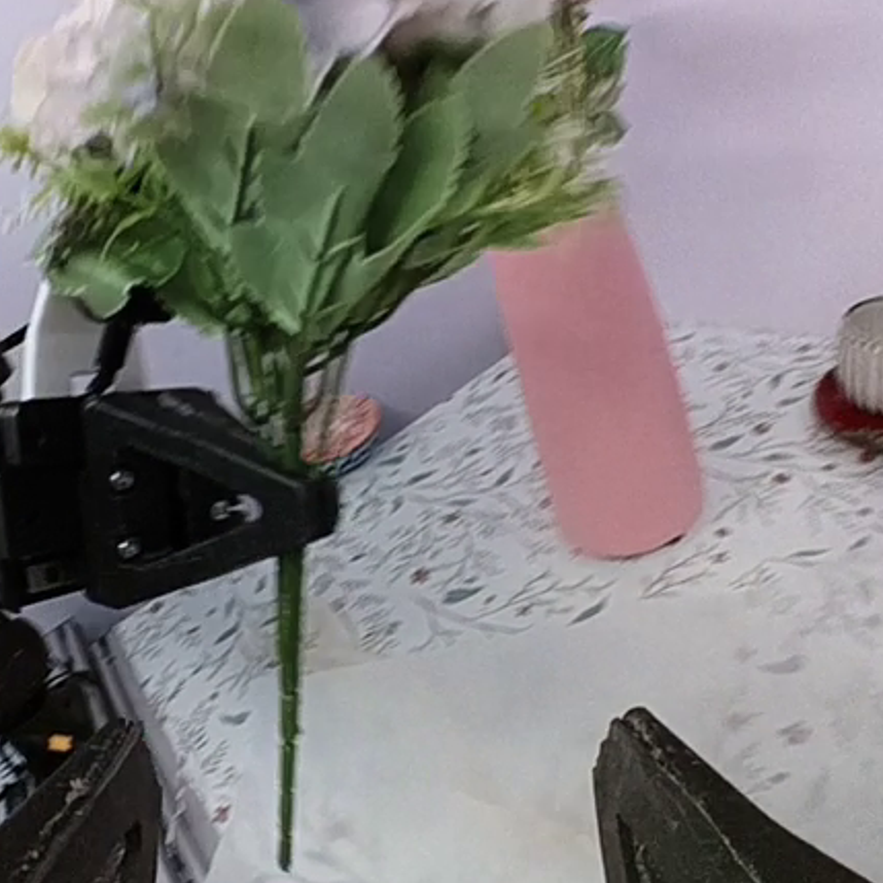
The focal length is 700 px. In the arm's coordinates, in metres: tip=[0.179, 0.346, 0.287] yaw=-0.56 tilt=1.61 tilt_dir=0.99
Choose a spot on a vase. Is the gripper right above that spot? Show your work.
Vase: at (585, 332)
Where the gripper would land: below the image
Error right in the image: about 0.107 m
Error up in the image: about 0.332 m
Image right, in the arm's axes = (cos(yaw), sin(yaw)) = (cos(-0.56), sin(-0.56)) = (0.847, -0.531)
Image up, in the arm's axes = (-sin(yaw), cos(yaw)) = (0.531, 0.847)
Move = error right * image right + error up * image up = 0.107 * (0.847, -0.531) + 0.332 * (0.531, 0.847) = (0.267, 0.224) m
Goal = tip + move = (0.179, 0.346) + (0.267, 0.224) = (0.446, 0.570) m
Distance to move = sqrt(0.267^2 + 0.224^2) = 0.349 m
Lined up (within 0.02 m)? 0.349 >= 0.02, so no
